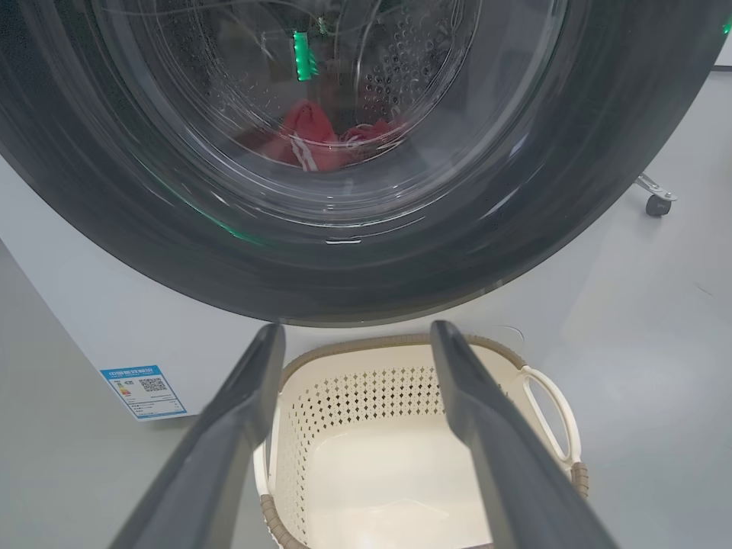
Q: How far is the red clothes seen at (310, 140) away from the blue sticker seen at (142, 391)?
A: 34.3 centimetres
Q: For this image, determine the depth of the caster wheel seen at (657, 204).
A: 89.5 centimetres
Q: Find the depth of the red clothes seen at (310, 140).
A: 33.9 centimetres
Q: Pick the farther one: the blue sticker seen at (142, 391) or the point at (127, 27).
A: The blue sticker seen at (142, 391)
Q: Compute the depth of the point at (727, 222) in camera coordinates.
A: 90.1 centimetres
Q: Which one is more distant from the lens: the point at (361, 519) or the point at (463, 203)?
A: The point at (361, 519)
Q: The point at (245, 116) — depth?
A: 31.9 centimetres
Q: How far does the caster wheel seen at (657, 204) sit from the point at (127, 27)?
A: 107.2 centimetres
